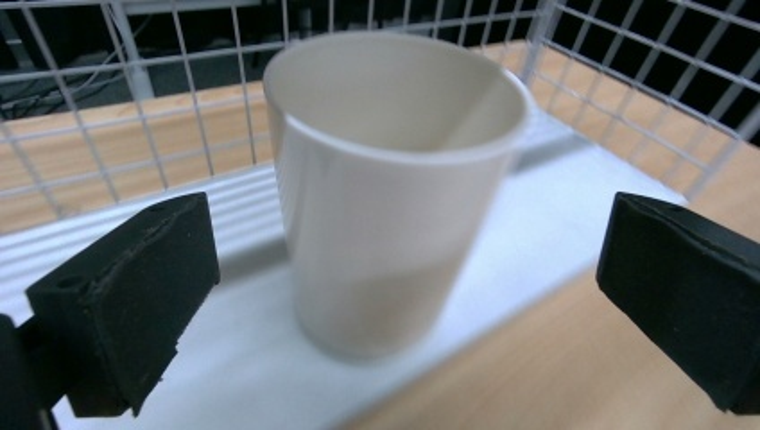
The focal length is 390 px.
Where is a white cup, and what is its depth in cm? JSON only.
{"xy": [389, 183], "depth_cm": 8.7}
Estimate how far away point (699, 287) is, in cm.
6.4
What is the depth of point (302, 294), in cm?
14.4
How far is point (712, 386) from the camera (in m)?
0.063
